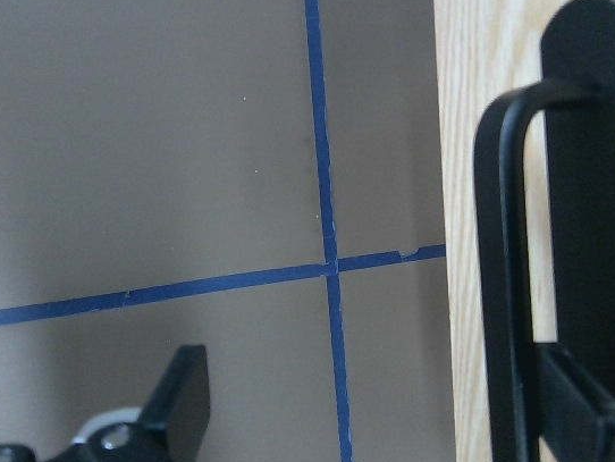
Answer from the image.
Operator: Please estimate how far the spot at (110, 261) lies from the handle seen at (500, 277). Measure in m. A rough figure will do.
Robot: ~0.27 m
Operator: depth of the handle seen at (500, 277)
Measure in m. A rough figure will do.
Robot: About 0.14 m from the camera.
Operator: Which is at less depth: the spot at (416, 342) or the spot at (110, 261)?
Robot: Should be the spot at (110, 261).
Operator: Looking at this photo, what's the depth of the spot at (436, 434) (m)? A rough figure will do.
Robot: I'd say 0.42 m.
